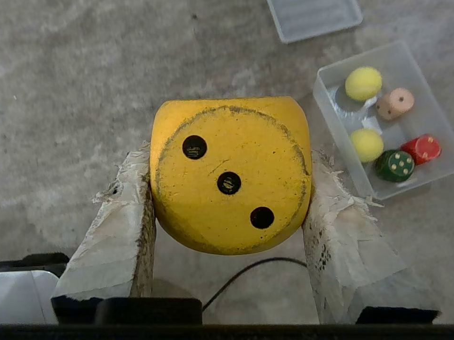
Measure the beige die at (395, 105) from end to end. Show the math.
True size: about 4.8 cm
Endpoints: (388, 93), (401, 115)
Size in the image = sqrt((401 - 388)^2 + (115 - 93)^2) = 26 px
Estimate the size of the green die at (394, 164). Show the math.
True size: about 6.1 cm
Endpoints: (391, 181), (397, 149)
Size in the image = sqrt((397 - 391)^2 + (181 - 149)^2) = 33 px
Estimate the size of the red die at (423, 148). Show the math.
True size: about 5.3 cm
Endpoints: (410, 155), (438, 142)
Size in the image = sqrt((438 - 410)^2 + (155 - 142)^2) = 31 px
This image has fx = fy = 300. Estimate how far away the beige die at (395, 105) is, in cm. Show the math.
Distance = focal length * true size / size in the image = 300 * 4.8 / 26 = 55.4 cm
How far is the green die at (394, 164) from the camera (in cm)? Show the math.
Distance = focal length * true size / size in the image = 300 * 6.1 / 33 = 55.5 cm
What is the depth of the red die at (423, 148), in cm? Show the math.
Distance = focal length * true size / size in the image = 300 * 5.3 / 31 = 51.3 cm
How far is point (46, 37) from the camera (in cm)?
71.1
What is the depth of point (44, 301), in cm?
37.8
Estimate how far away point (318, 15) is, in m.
0.659
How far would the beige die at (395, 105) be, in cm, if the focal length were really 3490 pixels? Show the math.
Distance = focal length * true size / size in the image = 3490 * 4.8 / 26 = 644.3 cm
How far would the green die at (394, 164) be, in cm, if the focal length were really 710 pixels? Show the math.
Distance = focal length * true size / size in the image = 710 * 6.1 / 33 = 131.2 cm
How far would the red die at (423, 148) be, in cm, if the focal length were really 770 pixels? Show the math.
Distance = focal length * true size / size in the image = 770 * 5.3 / 31 = 131.6 cm
